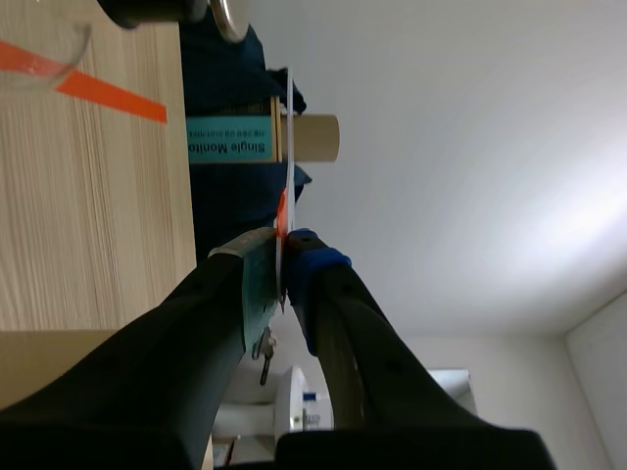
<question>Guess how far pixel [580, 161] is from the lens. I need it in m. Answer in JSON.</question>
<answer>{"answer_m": 1.327}</answer>
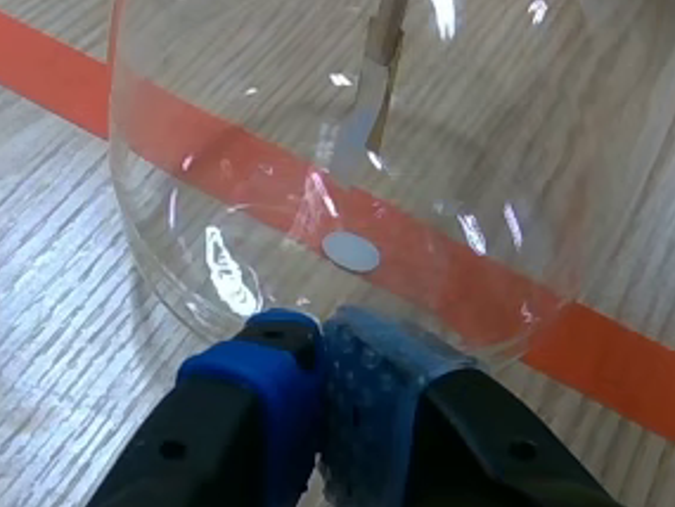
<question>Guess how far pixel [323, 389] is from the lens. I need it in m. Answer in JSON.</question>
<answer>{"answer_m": 0.123}</answer>
